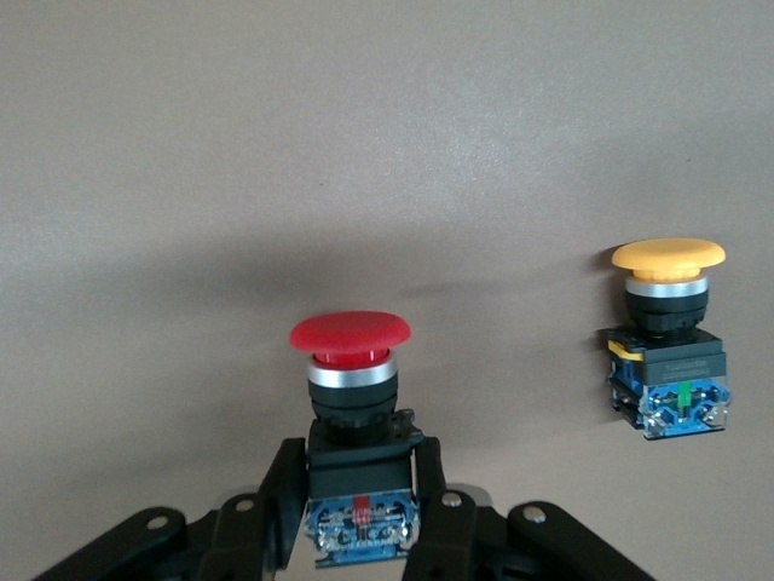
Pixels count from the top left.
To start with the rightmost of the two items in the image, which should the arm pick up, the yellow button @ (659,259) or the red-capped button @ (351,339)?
the yellow button
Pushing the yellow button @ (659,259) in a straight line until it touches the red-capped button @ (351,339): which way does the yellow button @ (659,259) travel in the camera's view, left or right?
left
